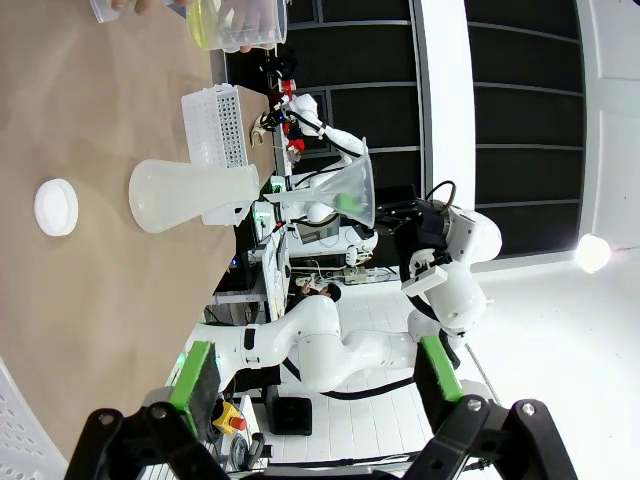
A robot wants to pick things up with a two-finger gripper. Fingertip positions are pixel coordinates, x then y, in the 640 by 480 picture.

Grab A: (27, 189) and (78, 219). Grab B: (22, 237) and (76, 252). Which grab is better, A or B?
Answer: A

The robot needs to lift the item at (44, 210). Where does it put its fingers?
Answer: [[49, 170], [60, 247]]

